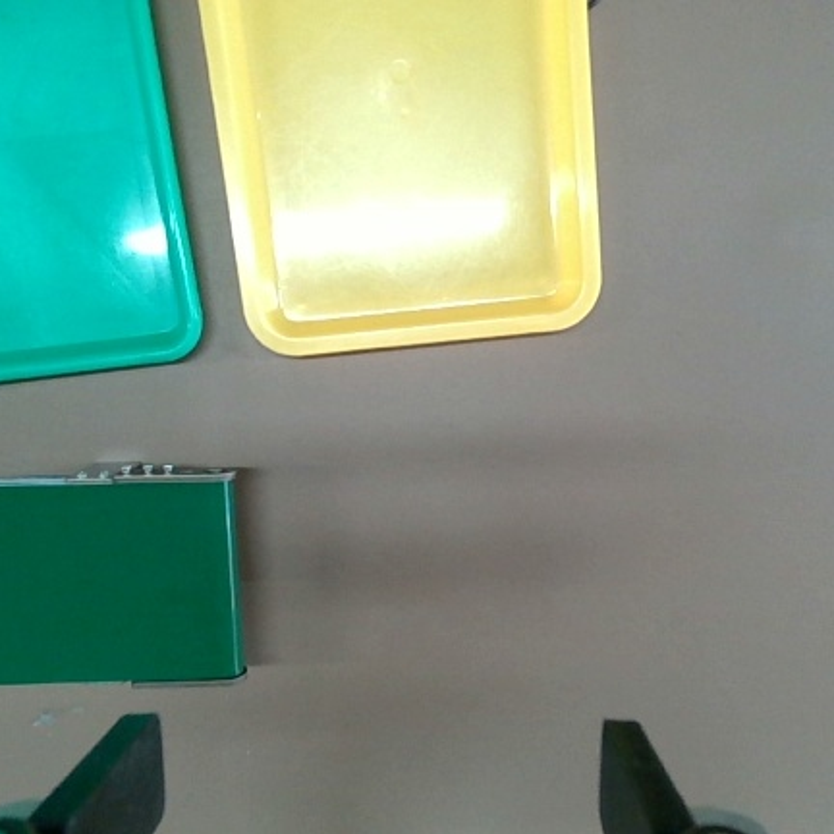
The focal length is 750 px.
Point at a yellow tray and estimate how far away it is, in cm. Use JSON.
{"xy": [408, 143], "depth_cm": 54.9}
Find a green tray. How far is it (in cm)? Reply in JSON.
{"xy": [0, 211], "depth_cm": 54.1}
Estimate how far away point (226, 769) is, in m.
0.641
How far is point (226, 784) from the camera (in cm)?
64.3
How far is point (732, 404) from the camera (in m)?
0.605
